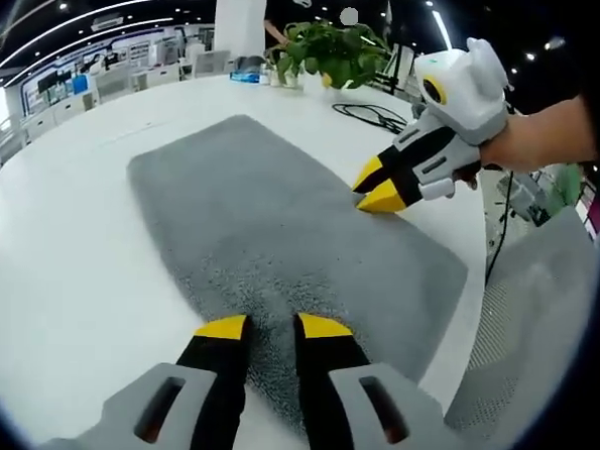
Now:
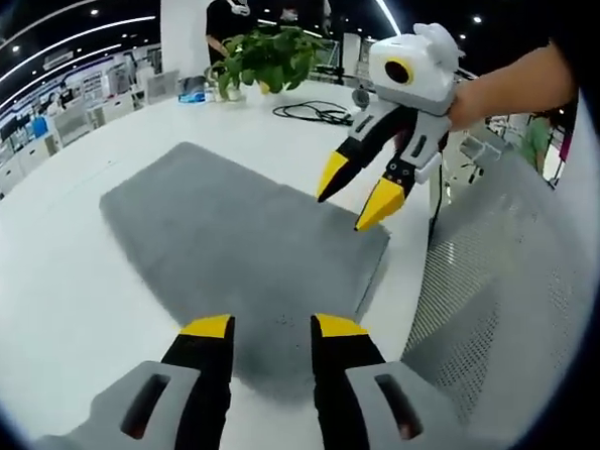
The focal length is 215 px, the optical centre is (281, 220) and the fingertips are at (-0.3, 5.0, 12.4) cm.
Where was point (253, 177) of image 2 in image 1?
[309, 163]
